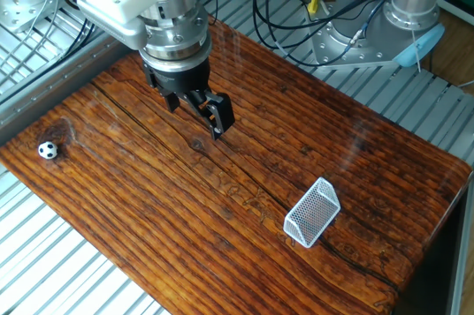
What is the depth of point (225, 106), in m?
0.556
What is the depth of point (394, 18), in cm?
83.5
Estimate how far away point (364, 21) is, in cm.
91.4
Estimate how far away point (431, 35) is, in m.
0.841
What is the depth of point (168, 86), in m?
0.525
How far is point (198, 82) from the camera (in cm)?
53.0
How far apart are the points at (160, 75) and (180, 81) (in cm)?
2.7
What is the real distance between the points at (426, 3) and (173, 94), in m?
0.506
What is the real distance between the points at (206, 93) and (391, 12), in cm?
48.9
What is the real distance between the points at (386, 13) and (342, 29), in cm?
15.0
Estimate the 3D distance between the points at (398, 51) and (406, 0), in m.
0.124
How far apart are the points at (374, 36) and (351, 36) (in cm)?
8.6
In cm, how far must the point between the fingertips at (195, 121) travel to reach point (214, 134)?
5.2
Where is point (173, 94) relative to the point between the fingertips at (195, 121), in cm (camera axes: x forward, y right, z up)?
-1.0, -3.3, 4.0
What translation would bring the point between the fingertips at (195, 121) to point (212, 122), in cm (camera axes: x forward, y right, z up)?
-6.3, 3.6, -0.7
